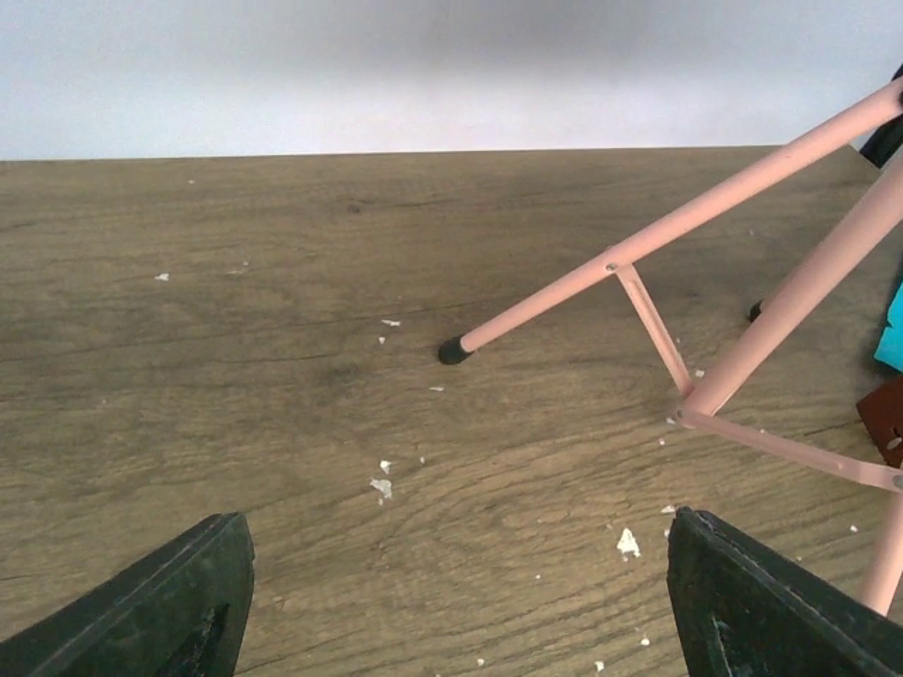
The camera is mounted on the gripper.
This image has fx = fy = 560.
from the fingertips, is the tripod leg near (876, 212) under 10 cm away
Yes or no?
No.
